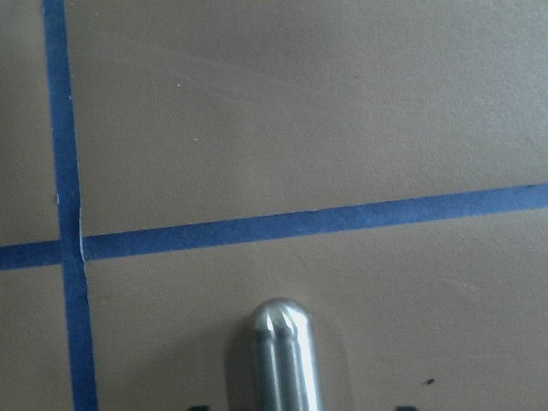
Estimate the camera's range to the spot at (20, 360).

160 millimetres

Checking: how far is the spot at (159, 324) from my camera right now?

160 millimetres

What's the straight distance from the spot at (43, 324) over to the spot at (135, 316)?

38 millimetres

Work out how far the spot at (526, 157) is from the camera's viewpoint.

161 millimetres

